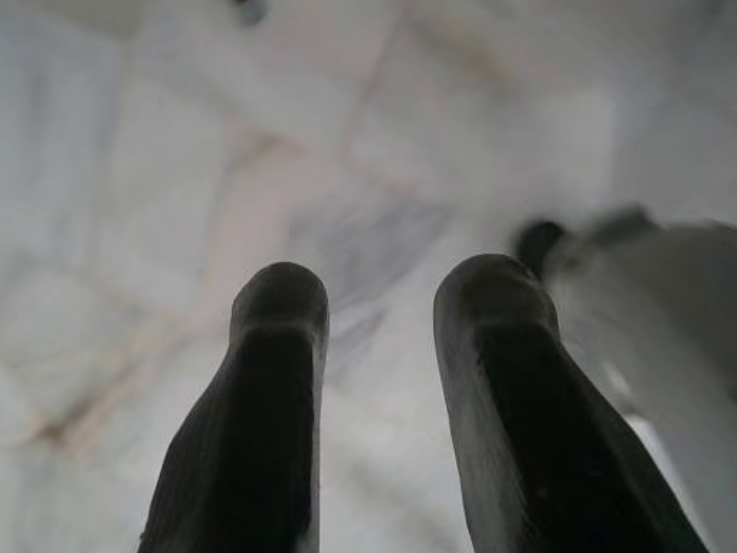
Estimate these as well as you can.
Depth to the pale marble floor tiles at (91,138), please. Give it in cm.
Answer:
64.7 cm
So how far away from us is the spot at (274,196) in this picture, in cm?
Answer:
62.2 cm
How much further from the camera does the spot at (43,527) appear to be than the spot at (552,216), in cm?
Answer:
16.8 cm
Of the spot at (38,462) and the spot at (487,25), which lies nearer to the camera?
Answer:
the spot at (487,25)
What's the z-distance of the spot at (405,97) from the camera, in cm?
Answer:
58.7 cm
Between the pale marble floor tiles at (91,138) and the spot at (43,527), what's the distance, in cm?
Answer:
51.4 cm
